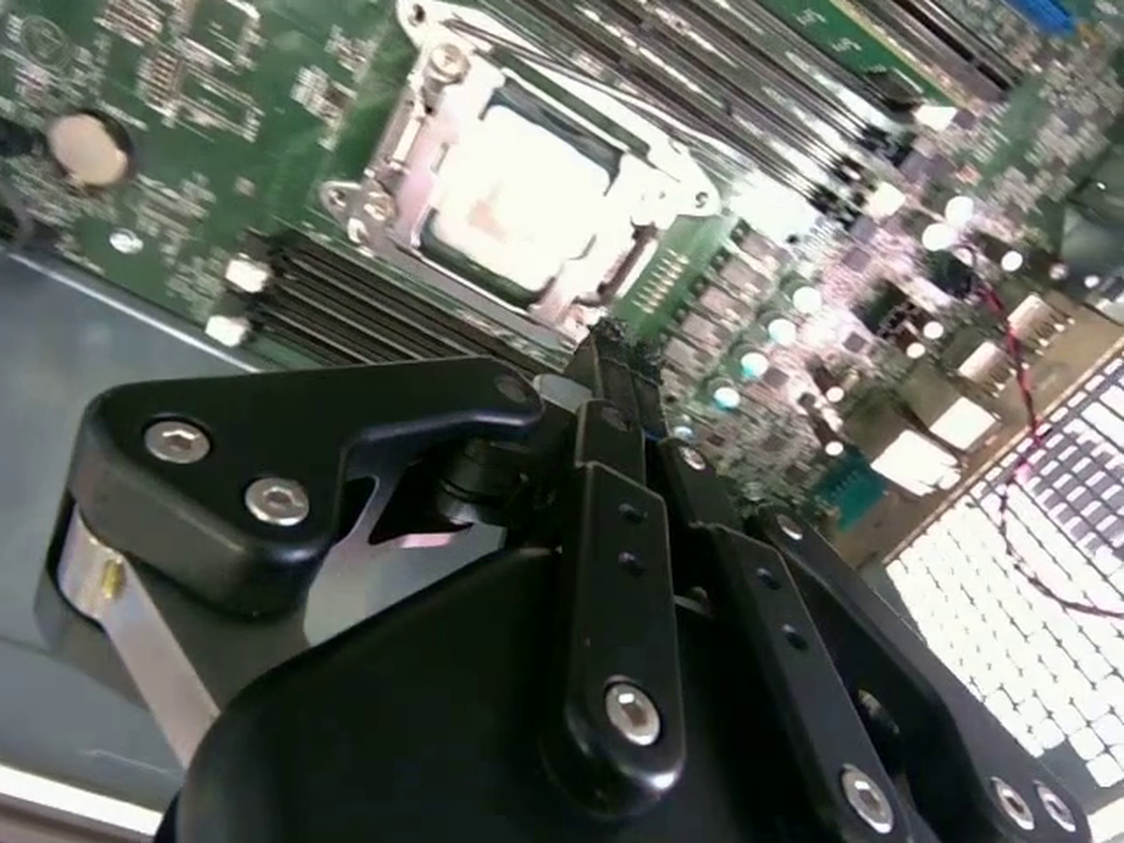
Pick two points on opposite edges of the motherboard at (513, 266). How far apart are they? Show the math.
Real span: about 30.9 cm
Opposite edges: (76, 266), (1070, 266)
Span in pixels = 1070 - 76 = 994 px
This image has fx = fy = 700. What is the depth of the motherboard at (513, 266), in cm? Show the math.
Depth = focal length * real span / span in pixels = 700 * 30.9 / 994 = 21.8 cm
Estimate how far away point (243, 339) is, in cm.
21.8
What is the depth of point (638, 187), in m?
0.200
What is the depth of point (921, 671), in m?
0.093
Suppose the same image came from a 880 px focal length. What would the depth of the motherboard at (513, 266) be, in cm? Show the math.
Depth = focal length * real span / span in pixels = 880 * 30.9 / 994 = 27.4 cm
